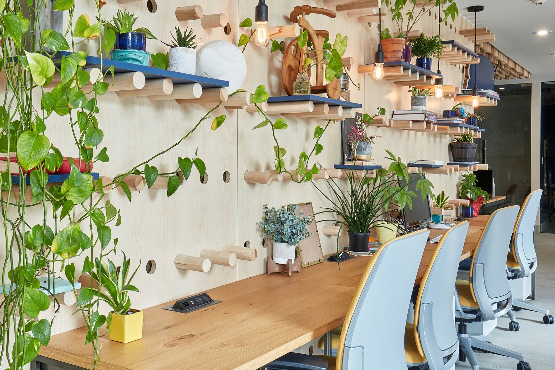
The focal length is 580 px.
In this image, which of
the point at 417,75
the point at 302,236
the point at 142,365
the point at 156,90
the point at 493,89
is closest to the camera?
the point at 142,365

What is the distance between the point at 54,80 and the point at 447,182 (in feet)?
14.1

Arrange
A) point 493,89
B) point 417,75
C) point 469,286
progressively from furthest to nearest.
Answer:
point 493,89 > point 417,75 > point 469,286

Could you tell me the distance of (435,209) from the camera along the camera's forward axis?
4.51 m

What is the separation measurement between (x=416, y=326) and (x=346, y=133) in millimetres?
1432

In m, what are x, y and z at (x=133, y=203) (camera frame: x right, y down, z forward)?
(-0.49, 0.06, 1.93)

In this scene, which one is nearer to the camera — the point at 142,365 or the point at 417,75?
the point at 142,365

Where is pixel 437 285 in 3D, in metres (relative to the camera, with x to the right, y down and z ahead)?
(0.61, 0.39, 2.26)

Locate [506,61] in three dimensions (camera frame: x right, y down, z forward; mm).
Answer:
(2849, -1538, 7520)

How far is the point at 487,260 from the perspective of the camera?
3128 millimetres

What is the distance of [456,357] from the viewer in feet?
8.10

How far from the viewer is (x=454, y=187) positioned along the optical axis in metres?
5.51

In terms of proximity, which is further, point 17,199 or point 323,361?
point 323,361

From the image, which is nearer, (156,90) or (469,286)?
(156,90)

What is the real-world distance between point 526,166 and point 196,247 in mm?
8798

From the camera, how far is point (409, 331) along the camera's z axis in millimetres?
2593

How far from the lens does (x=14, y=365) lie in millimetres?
1181

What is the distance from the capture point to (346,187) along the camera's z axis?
3.44 m

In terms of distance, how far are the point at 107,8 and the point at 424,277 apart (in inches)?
57.4

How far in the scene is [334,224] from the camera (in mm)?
3284

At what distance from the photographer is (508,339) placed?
13.7 feet

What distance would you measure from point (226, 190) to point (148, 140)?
0.50 m

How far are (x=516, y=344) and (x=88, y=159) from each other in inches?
140
